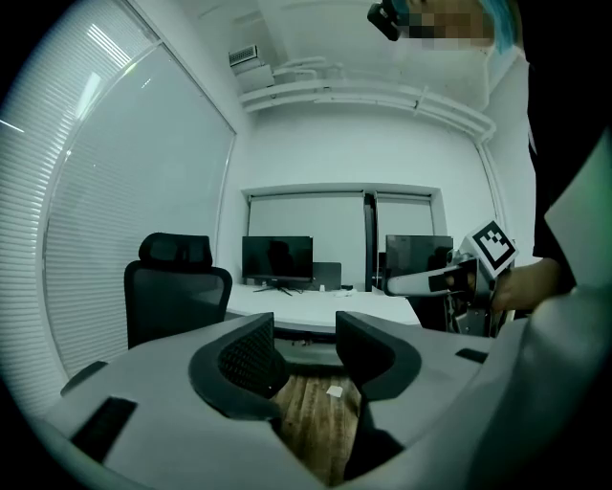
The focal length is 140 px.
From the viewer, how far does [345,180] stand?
144.6 centimetres

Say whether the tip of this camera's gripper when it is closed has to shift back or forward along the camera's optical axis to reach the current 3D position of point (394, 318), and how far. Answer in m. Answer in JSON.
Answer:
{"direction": "forward", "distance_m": 0.531}

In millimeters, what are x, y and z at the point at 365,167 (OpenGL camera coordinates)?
(652, 865, -1447)

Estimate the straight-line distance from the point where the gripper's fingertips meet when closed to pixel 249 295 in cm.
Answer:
112.6

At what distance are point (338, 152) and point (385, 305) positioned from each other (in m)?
1.624

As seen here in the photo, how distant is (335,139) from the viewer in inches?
60.69

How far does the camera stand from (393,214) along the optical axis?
1.538 m

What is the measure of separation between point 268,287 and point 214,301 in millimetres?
778

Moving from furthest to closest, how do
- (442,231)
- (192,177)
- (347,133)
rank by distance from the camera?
(347,133) > (442,231) > (192,177)

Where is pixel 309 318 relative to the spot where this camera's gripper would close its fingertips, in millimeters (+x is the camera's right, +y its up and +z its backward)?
(1, -331, -593)

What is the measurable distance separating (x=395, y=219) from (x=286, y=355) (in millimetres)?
1964

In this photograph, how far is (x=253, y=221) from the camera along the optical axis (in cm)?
170.0

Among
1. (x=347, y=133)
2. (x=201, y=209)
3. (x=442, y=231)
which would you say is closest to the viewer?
(x=201, y=209)

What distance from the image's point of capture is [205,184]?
1.057 metres

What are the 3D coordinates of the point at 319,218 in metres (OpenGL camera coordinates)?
(0.137, 0.284, -1.590)

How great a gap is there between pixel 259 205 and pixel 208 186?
677mm

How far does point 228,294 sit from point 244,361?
25.62 inches

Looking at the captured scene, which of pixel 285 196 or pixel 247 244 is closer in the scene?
pixel 247 244

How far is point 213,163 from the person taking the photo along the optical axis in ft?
3.685

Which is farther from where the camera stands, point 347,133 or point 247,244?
point 347,133

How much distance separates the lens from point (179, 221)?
0.833m

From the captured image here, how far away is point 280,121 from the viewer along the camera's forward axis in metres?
1.704

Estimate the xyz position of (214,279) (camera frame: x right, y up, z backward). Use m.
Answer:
(-0.440, -0.170, -0.609)

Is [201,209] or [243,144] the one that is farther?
[243,144]

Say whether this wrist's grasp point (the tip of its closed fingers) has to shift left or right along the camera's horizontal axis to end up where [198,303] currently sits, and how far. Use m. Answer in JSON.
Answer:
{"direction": "left", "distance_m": 0.497}

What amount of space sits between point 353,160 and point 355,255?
3.518ft

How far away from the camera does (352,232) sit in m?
1.533
